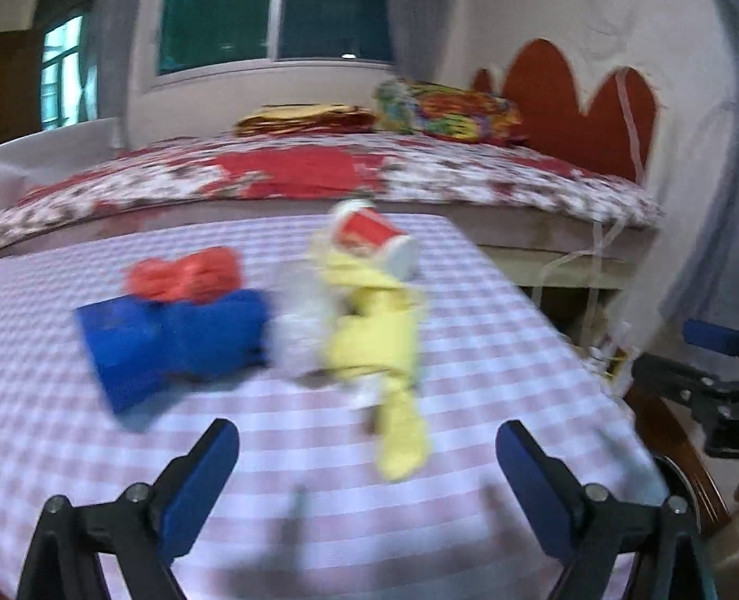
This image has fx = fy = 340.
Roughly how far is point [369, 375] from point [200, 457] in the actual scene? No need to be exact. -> Estimated: 12 cm.
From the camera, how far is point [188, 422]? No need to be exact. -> 18 cm from the camera.
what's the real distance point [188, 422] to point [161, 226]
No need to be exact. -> 46 cm or so.
